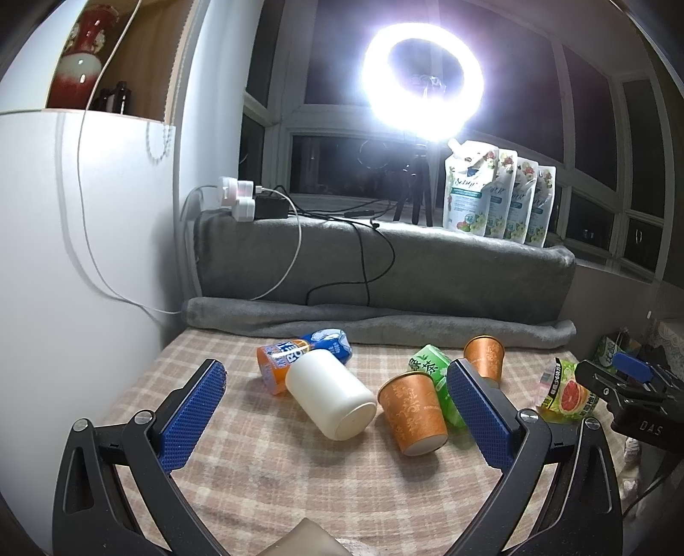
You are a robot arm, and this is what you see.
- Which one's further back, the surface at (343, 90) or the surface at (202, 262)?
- the surface at (343, 90)
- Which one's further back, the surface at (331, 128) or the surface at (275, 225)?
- the surface at (331, 128)
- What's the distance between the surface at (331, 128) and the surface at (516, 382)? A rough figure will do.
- about 114 cm
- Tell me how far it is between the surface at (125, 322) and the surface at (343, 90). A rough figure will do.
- about 120 cm
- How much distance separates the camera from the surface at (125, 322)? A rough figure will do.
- about 32 cm
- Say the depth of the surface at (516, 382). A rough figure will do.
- about 35 cm
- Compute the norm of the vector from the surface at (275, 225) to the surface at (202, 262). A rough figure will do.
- about 17 cm
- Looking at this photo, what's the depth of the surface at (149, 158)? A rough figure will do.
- about 33 cm
